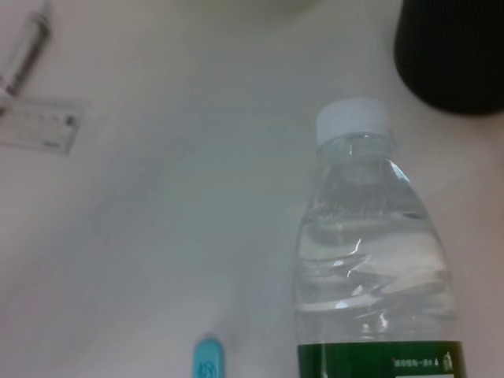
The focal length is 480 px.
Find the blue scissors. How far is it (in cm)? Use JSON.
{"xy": [208, 361], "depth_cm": 22.7}
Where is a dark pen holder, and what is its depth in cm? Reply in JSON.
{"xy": [453, 51], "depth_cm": 20.8}
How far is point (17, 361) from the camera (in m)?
0.25
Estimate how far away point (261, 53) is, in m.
0.28
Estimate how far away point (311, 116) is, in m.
0.26
